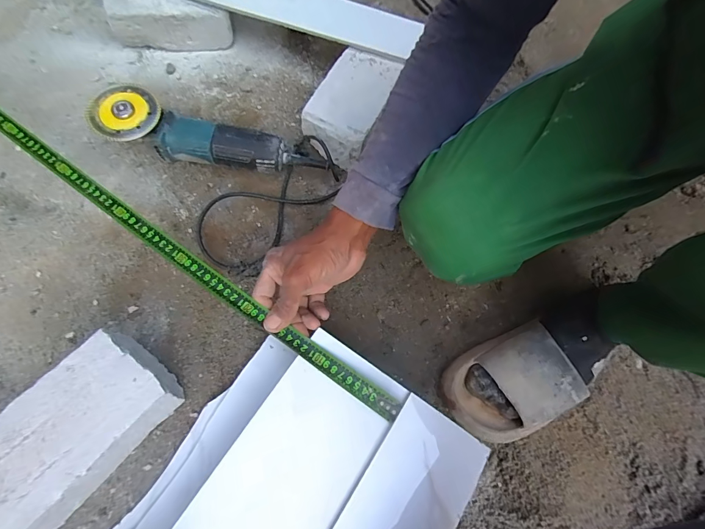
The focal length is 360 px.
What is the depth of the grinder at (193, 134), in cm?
55.2
